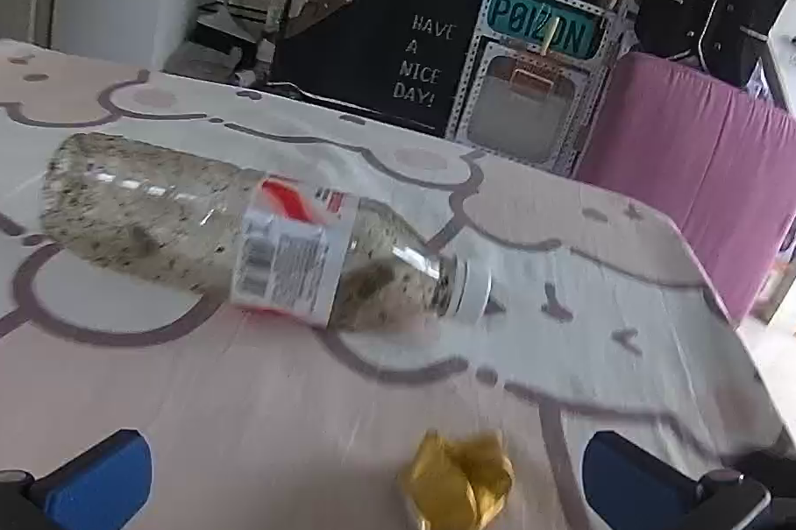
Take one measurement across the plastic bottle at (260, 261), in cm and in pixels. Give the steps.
Actual size ≈ 6.3 cm
Opposite edges: (248, 307), (283, 178)
Size in pixels = √((283 - 248)² + (307 - 178)²) = 134 px
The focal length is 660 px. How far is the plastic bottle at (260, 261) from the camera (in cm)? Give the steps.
Depth = focal length · actual size / size in pixels = 660 · 6.3 / 134 = 31.0 cm
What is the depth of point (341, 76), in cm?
208.6
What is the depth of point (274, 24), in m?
2.114
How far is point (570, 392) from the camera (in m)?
0.326
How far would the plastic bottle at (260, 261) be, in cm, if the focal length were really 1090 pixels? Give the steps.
Depth = focal length · actual size / size in pixels = 1090 · 6.3 / 134 = 51.2 cm
